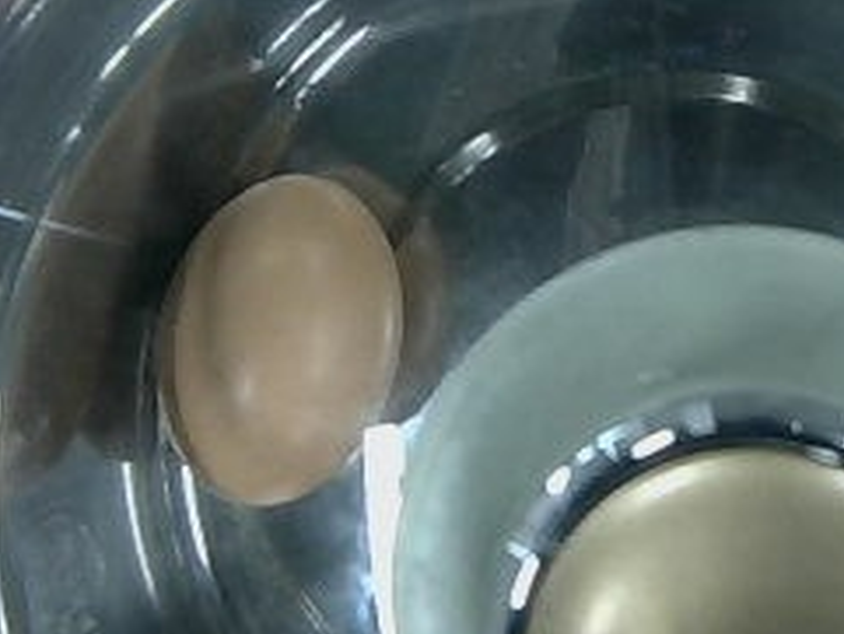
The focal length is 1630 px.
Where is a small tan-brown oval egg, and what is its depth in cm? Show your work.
Pixel: (278, 334)
Endpoints: (240, 500), (319, 180)
Size in the image = √((319 − 240)² + (500 − 180)²) = 330 px
Physical size ≈ 5.6 cm
Depth = focal length × physical size / size in the image = 1630 × 5.6 / 330 = 27.7 cm
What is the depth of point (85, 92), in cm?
22.2
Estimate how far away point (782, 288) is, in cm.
15.8
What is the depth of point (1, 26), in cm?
20.6
